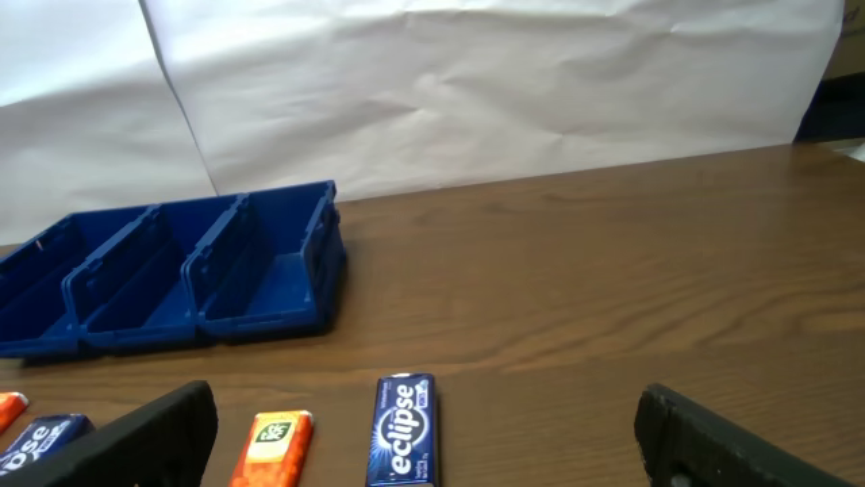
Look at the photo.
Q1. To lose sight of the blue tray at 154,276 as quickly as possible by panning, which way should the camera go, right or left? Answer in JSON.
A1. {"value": "right"}

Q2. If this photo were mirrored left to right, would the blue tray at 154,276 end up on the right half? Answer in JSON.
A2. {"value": "yes"}

